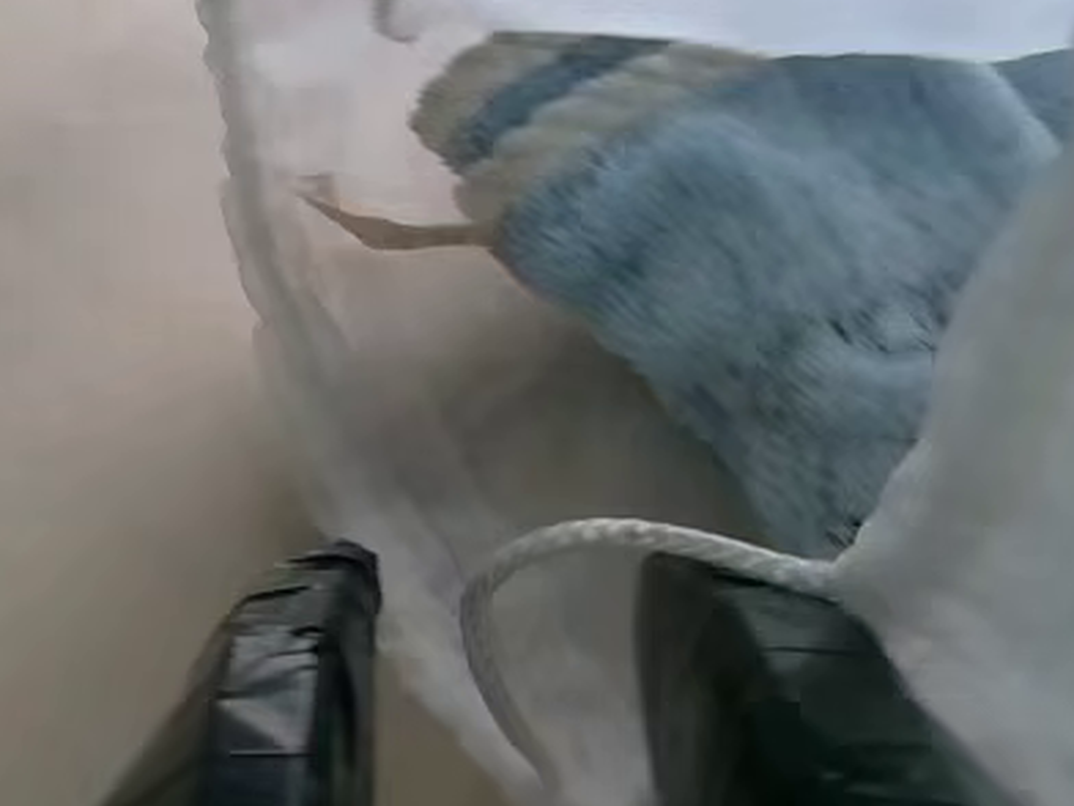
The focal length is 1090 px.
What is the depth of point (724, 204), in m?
0.115
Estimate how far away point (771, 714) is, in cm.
6.6
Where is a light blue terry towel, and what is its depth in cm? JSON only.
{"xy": [768, 228], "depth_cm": 11.3}
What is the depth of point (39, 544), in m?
0.156
